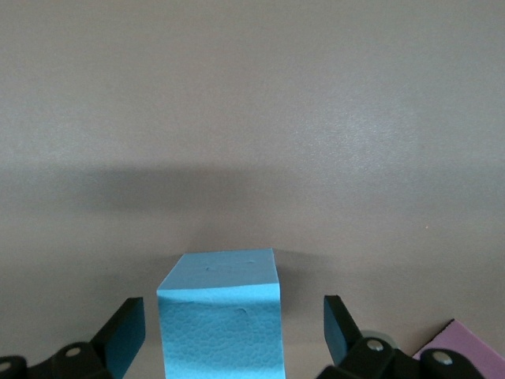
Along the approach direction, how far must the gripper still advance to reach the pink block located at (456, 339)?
Around 2.8 centimeters.
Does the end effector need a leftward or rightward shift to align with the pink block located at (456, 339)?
Right.
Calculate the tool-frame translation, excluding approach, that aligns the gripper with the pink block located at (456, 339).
Right by 14.3 centimeters, down by 4.1 centimeters.
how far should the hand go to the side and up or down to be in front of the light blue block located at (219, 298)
Left by 0.6 centimeters, up by 1.2 centimeters.
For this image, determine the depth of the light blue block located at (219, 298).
Around 14.3 centimeters.
